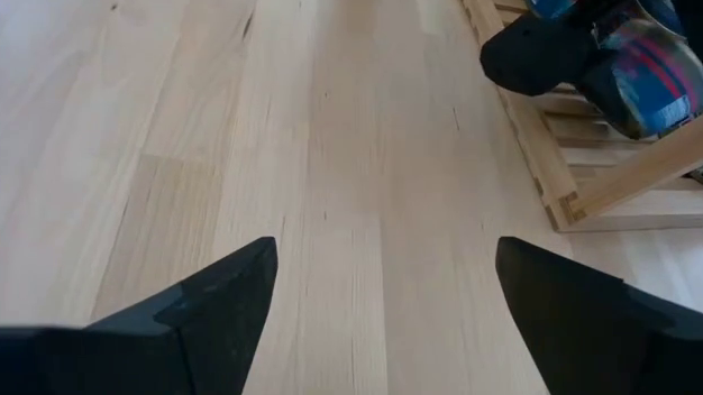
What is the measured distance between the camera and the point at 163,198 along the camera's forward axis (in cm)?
20.0

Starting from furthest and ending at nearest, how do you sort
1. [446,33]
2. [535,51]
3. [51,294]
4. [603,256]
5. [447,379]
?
1. [446,33]
2. [603,256]
3. [535,51]
4. [447,379]
5. [51,294]

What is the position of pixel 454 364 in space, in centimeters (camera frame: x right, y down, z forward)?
(5.6, 9.2, 20.0)

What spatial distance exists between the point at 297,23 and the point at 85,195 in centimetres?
19.9

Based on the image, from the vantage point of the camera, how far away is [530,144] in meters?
0.280

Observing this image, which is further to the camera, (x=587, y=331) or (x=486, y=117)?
(x=486, y=117)

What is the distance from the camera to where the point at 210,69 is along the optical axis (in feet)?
0.819

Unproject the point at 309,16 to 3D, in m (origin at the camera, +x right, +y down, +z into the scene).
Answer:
(-0.035, -0.150, 0.301)

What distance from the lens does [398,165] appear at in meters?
0.253

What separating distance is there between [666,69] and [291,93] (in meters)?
0.252

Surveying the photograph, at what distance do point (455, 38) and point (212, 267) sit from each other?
33.0 centimetres

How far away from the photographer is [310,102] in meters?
0.259

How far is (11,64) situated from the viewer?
21.3 cm

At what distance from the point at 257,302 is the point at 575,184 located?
0.253 meters

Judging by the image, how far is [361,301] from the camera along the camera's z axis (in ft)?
0.665

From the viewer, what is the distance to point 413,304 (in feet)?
0.689

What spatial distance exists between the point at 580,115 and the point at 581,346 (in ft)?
1.027

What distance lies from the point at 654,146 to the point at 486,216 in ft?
0.325

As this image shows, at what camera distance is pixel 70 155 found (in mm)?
198

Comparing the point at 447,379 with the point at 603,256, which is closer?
the point at 447,379

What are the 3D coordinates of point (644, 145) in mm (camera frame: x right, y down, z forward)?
(269, -48, 333)

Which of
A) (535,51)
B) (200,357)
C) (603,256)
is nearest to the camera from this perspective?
(200,357)

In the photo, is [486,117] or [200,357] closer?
[200,357]
